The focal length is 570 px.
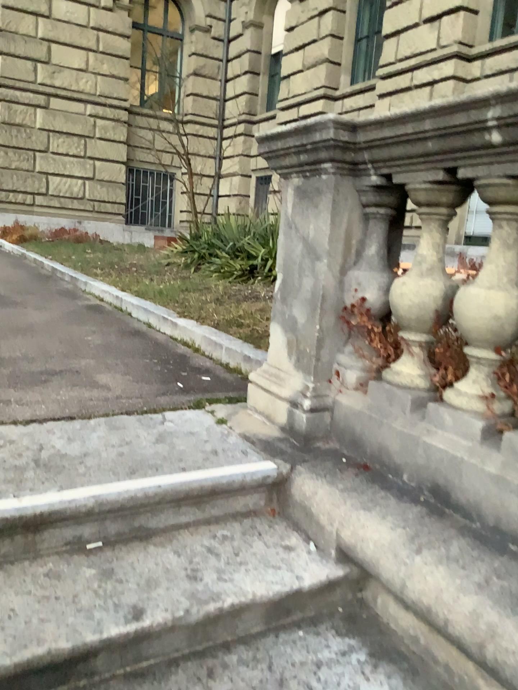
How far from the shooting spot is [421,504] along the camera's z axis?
1.56m

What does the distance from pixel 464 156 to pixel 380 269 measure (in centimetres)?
53

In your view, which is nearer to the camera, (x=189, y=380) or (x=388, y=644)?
(x=388, y=644)

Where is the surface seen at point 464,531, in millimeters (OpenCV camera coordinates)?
(517, 486, 1432)

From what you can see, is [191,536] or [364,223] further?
[364,223]

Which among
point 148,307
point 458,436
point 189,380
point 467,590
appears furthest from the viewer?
point 148,307

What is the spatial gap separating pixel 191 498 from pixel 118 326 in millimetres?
2430

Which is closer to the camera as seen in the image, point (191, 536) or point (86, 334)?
point (191, 536)

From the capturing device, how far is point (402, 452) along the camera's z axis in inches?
65.5

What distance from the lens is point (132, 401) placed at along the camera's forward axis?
229 centimetres

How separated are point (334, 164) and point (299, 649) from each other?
1419mm

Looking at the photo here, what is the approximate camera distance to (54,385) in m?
2.42

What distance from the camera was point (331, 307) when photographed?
197cm

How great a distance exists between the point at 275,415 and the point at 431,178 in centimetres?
98

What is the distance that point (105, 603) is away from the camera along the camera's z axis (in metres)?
1.29

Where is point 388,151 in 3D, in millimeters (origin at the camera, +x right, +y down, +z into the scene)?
(383, -547, 1673)

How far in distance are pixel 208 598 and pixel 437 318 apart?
99 cm

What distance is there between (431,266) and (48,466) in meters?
1.28

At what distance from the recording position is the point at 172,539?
158 centimetres

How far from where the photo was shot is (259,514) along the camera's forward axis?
1.77 meters

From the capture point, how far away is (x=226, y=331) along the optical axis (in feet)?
11.3

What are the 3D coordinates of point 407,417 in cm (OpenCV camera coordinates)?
(44, 24, 169)

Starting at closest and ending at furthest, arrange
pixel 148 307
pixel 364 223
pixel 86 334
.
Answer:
pixel 364 223, pixel 86 334, pixel 148 307
